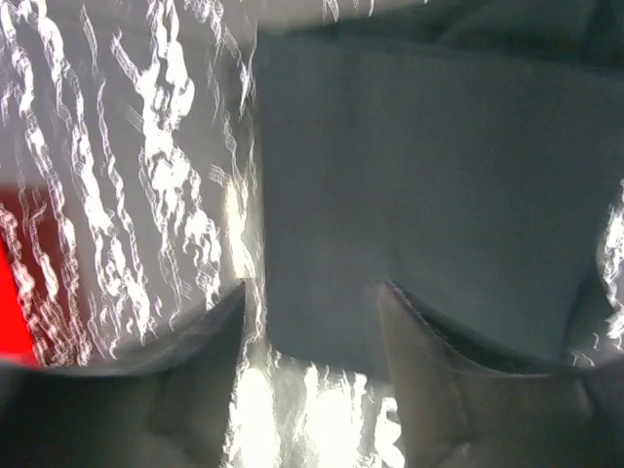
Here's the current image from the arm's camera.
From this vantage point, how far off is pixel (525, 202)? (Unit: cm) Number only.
24.5

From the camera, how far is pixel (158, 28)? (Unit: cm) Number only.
30.2

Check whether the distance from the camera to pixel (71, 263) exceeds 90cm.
No

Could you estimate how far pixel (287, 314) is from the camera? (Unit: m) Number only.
0.341

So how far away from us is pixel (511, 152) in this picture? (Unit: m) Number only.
0.239

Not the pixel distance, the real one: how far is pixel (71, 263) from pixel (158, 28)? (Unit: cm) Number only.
28.2

